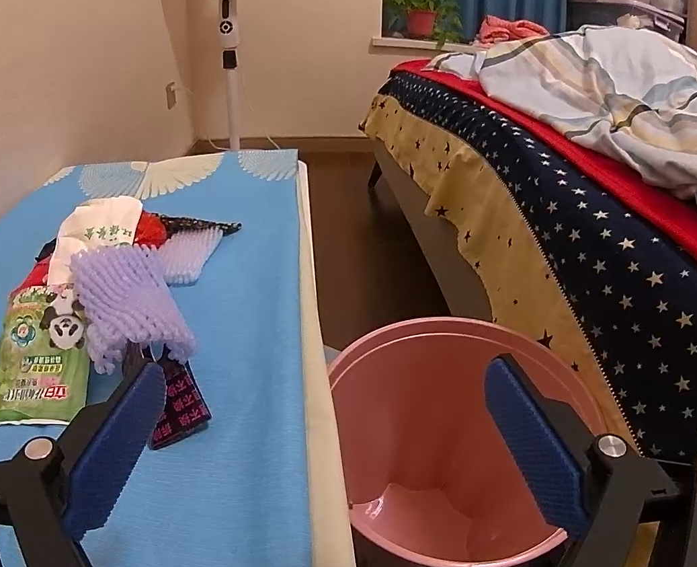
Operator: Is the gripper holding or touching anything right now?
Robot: No, its fingers are open and nothing is held between them.
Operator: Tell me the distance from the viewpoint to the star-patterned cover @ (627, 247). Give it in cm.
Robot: 26.2 centimetres.
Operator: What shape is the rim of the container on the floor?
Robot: Its rim is round.
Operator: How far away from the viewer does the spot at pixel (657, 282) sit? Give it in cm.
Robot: 23.2 centimetres.
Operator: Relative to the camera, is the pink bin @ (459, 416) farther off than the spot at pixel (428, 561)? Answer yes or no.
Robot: Yes.
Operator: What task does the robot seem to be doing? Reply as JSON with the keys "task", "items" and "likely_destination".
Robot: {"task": "clearing discarded items off the table", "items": ["foam nets", "green packet", "dark tag"], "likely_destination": "pink bin"}
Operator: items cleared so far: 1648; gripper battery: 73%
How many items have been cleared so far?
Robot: 1648 items
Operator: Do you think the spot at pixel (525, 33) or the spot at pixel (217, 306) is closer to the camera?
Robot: The spot at pixel (217, 306).
